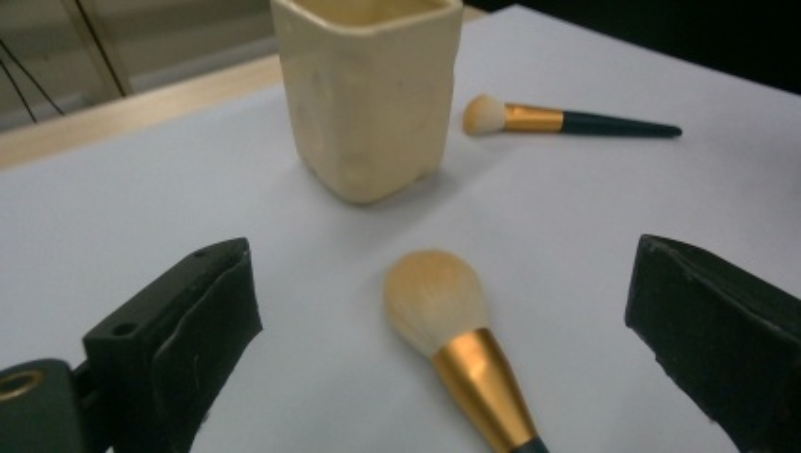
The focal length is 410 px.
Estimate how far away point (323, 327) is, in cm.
19.8
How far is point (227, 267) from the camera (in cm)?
8.0
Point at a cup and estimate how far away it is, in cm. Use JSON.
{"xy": [365, 50], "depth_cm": 18.3}
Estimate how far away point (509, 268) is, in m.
0.227
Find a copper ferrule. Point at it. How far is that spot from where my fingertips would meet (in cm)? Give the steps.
Where the fingertips would meet: pixel (436, 254), depth ≈ 11.4 cm
Copper ferrule: pixel (471, 363), depth ≈ 16.5 cm
Forward = object depth - fingertip depth = 16.5 - 11.4 = 5.1 cm
Right of the fingertips ≈ 1.9 cm
Down from the fingertips ≈ 4.7 cm
Straight-line distance = √(forward² + right² + down²) = √(5.1² + 1.9² + 4.7²) = 7.2 cm
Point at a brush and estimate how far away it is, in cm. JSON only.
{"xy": [437, 314], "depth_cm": 17.4}
